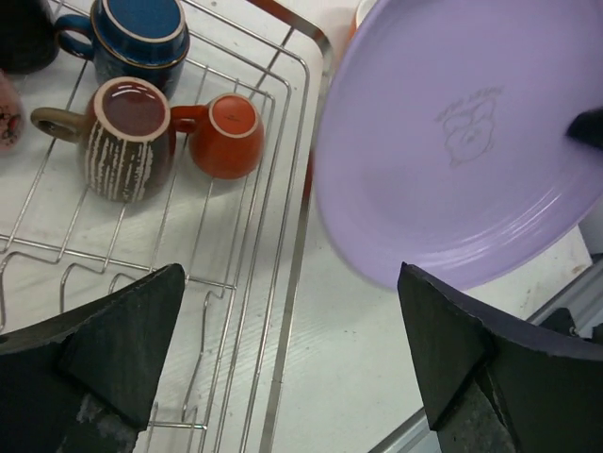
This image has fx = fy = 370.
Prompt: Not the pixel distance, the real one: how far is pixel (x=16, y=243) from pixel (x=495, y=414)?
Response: Estimated: 0.32 m.

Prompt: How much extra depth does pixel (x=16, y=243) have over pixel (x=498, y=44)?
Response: Looks like 0.09 m.

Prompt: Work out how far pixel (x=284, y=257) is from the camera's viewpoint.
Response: 0.36 m, roughly.

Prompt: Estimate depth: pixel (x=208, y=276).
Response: Its depth is about 0.33 m.

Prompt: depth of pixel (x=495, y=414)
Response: 0.08 m or so.

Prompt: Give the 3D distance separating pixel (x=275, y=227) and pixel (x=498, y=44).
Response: My estimate is 0.24 m.

